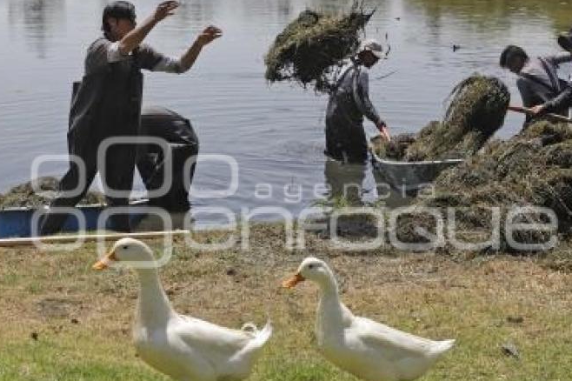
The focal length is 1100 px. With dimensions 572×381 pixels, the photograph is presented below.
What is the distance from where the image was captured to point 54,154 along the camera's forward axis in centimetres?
1966

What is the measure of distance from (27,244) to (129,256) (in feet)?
15.3

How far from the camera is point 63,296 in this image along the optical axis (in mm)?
10255

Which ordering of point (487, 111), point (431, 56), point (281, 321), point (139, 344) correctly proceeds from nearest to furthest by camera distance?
point (139, 344) < point (281, 321) < point (487, 111) < point (431, 56)

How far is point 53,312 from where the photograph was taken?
9.79 meters

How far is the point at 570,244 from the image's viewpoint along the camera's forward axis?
11.5m

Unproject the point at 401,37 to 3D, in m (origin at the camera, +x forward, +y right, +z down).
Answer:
(35.24, 3.67, -4.87)

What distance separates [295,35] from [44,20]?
90.5 ft

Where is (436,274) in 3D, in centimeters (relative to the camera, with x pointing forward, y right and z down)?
(1097, 150, 83)

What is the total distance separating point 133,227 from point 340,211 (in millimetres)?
2560

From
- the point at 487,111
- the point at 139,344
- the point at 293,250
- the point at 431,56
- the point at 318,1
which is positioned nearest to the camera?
the point at 139,344

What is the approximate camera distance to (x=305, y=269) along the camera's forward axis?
24.5ft

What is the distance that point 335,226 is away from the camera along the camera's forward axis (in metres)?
12.4

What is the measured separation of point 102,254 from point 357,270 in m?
2.64

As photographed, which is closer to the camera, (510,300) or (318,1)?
(510,300)

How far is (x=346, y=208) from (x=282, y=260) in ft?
6.07

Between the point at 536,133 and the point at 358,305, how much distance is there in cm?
437

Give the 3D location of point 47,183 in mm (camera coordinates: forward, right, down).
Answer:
(14155, -3070, -84)

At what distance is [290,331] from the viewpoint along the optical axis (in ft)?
30.1

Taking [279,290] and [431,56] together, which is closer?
[279,290]

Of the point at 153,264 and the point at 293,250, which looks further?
the point at 293,250

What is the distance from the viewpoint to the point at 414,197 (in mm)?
15305

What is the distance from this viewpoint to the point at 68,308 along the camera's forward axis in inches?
391
